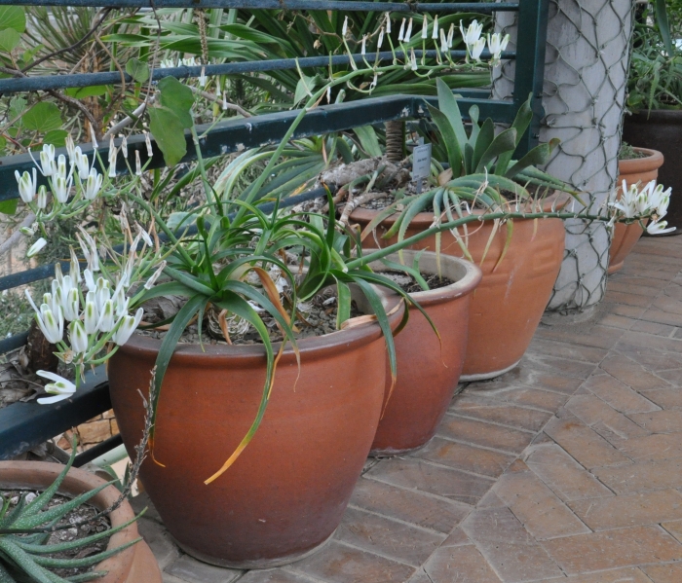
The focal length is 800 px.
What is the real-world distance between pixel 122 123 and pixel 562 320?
197cm

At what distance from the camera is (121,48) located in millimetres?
3596

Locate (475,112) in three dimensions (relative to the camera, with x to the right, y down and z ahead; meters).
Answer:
(0.43, -0.57, 2.56)

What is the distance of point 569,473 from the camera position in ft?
6.60

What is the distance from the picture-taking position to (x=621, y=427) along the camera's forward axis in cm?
225

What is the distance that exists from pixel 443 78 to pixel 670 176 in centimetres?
163

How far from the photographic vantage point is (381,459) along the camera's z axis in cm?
209

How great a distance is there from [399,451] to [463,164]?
918 mm

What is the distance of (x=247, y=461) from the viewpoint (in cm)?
148

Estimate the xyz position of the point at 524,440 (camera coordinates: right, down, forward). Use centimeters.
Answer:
(50, 41, 218)

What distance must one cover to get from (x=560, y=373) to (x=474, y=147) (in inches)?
31.3

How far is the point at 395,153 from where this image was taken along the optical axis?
291 cm

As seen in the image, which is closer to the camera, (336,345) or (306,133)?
(336,345)

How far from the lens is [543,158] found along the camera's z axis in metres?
2.30

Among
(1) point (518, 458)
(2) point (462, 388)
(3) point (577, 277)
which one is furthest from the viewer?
(3) point (577, 277)

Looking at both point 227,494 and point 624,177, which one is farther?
point 624,177

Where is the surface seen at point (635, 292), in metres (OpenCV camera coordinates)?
(1.26, 0.00, 3.41)

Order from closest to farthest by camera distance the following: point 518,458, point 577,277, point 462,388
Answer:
1. point 518,458
2. point 462,388
3. point 577,277

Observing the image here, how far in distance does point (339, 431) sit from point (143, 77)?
0.79 metres

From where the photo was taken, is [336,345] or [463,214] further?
[463,214]

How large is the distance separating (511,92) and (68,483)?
223 cm

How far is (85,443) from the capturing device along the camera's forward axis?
15.3 feet

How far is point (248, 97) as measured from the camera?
198 inches
